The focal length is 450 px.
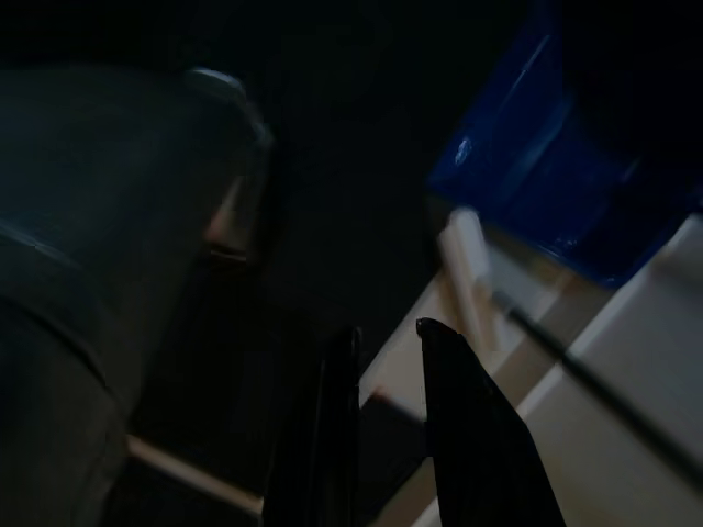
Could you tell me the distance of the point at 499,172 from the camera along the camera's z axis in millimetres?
588

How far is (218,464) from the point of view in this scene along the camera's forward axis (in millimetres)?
817

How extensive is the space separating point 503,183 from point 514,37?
7.11 inches

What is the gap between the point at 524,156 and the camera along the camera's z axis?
58.4 cm

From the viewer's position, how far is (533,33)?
541mm

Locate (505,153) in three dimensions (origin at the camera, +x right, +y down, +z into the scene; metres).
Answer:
(0.205, -0.136, 0.583)

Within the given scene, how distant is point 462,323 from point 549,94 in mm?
322

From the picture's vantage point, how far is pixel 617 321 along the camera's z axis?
0.547 meters

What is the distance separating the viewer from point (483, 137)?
1.898 feet

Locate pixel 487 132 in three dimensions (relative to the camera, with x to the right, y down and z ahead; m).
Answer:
(0.178, -0.162, 0.576)

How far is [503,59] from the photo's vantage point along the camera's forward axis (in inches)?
21.67

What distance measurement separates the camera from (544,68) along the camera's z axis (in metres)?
0.553

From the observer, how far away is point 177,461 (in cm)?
81.7

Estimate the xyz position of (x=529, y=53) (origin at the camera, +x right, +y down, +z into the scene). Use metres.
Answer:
(0.224, -0.254, 0.549)

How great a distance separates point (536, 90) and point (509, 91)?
0.035 meters
